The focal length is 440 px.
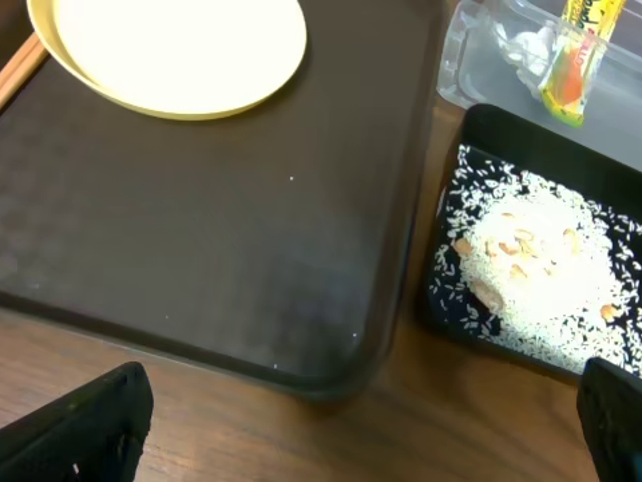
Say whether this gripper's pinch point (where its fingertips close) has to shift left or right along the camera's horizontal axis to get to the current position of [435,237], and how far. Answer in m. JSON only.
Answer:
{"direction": "right", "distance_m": 0.075}

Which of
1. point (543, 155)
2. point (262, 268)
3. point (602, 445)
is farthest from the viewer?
point (543, 155)

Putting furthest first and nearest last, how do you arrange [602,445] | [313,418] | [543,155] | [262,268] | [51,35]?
[543,155]
[51,35]
[262,268]
[313,418]
[602,445]

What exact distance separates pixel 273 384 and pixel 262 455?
37 mm

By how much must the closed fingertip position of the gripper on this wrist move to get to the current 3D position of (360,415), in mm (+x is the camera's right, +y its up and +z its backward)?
(17, -71, -165)

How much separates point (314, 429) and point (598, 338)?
22.1cm

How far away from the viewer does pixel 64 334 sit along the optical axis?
0.25 metres

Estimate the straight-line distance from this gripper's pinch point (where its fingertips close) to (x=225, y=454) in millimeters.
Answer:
175

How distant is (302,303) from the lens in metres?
0.28

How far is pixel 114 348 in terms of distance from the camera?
25.0 cm

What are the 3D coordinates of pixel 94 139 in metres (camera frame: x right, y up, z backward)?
(-0.148, 0.066, -0.295)

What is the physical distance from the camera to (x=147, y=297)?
262 mm

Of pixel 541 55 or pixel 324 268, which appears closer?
pixel 324 268

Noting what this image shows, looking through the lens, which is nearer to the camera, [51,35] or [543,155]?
[51,35]

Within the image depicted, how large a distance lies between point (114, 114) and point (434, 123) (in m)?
0.24

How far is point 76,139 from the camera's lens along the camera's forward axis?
11.53 inches

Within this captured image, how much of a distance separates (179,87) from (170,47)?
1.50 inches

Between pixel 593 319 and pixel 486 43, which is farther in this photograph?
pixel 486 43

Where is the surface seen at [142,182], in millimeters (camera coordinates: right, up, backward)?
(-115, 38, -290)

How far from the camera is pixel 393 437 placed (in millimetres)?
258

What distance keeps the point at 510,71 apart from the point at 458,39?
60 mm

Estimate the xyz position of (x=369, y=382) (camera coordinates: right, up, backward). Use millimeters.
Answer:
(31, -88, -268)

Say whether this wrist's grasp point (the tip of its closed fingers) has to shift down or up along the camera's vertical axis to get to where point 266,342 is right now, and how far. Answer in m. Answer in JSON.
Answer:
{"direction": "down", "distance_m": 0.026}

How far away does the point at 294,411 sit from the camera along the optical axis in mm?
254

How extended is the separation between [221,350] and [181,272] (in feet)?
0.18

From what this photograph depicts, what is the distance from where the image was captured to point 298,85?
347 mm

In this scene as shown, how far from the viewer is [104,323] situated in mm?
252
